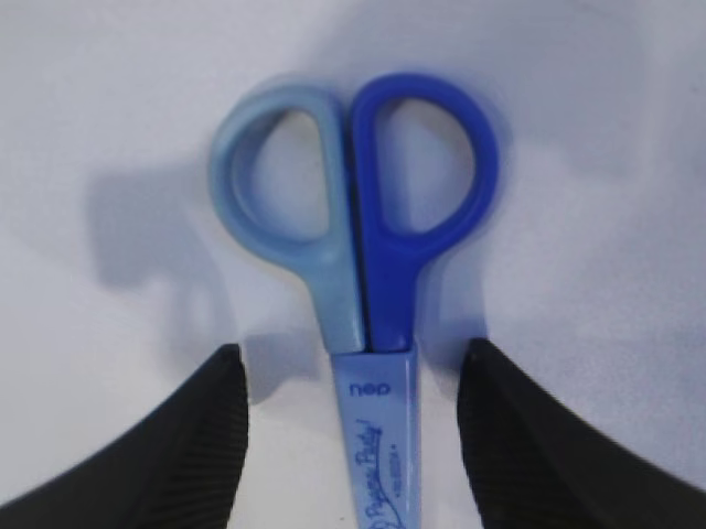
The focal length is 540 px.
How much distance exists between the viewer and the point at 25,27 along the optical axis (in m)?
0.10

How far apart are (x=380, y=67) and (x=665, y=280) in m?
0.07

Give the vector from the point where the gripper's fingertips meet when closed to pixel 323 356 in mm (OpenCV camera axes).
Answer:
(-6, 0, 1)

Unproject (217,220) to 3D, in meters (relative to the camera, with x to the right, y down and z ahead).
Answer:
(-0.028, -0.004, 0.111)

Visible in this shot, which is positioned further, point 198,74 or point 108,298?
point 108,298

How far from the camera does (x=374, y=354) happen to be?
0.368ft

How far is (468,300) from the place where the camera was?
0.11 metres

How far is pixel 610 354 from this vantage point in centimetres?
11.5

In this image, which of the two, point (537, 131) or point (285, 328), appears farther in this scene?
point (285, 328)

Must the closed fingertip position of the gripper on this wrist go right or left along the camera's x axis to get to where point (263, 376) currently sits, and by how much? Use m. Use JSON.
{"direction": "left", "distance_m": 0.020}

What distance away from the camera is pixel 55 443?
14.0 centimetres

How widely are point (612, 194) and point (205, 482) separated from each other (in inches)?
3.46

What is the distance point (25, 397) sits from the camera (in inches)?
5.32

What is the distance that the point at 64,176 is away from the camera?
4.35 inches

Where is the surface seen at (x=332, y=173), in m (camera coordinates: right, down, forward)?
(-0.004, -0.013, 0.100)

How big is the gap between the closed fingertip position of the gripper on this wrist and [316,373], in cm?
0.9

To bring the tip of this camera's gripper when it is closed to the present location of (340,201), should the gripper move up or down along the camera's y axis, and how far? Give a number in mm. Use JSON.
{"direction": "up", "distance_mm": 33}

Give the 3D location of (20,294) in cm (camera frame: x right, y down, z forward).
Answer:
(-7.5, 1.2, 12.3)

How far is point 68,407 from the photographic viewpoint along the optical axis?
0.443 feet

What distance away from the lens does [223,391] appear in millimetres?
98

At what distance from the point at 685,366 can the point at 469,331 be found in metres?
0.04

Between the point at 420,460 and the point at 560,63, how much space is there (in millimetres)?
91

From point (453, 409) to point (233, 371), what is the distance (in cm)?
5.2

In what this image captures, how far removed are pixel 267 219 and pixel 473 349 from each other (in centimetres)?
5.0
